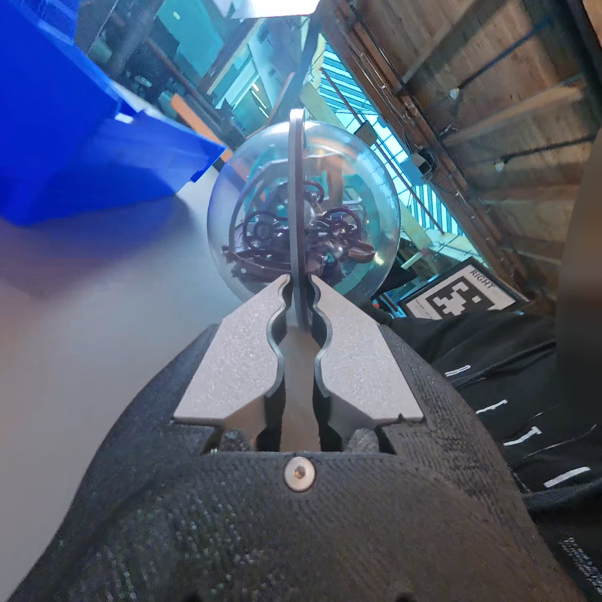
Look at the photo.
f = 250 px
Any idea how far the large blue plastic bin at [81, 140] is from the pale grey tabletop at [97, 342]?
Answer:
~0.109 metres.
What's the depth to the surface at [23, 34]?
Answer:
~0.111 metres.
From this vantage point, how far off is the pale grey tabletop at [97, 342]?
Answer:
~0.146 metres.
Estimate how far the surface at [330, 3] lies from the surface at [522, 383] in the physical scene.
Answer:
~5.795 metres.
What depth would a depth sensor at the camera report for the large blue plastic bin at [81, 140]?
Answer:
~0.133 metres.
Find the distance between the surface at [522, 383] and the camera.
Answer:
~0.311 metres.
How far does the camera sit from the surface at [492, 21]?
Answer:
~2.630 metres.
